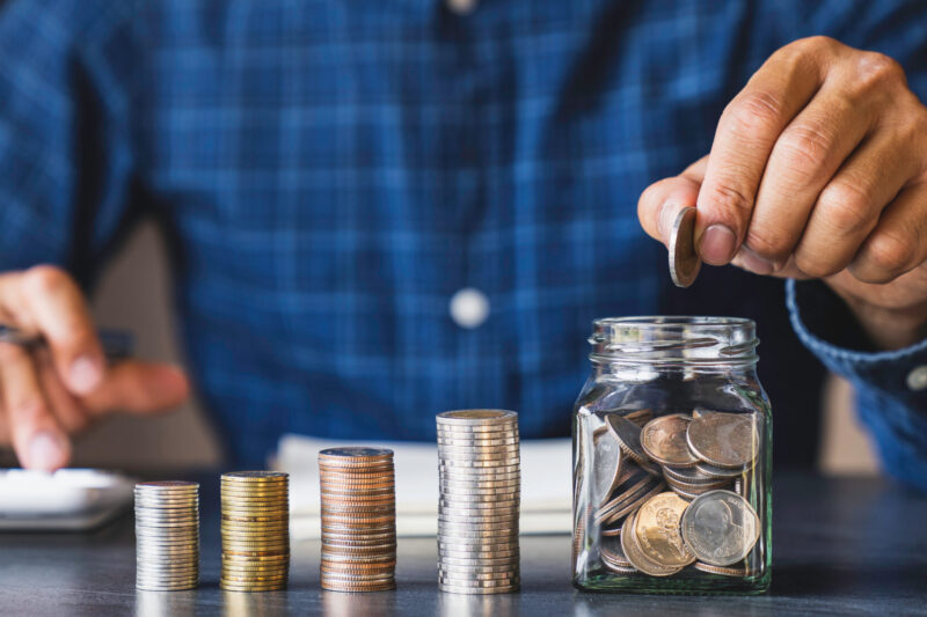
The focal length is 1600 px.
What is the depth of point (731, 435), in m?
0.474
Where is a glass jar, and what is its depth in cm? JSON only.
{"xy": [672, 458], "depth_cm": 46.2}
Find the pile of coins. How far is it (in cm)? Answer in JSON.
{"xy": [479, 502], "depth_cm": 47.6}
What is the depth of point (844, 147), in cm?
50.0
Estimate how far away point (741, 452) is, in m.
0.472
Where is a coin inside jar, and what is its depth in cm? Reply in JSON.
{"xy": [605, 465], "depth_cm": 47.6}
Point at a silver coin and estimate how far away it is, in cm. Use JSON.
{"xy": [477, 441], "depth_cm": 47.8}
